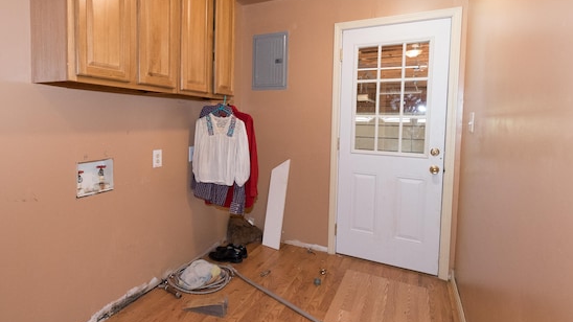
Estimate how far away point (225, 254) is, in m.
2.822
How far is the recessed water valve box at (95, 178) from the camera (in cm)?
192.0
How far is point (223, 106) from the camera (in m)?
2.660
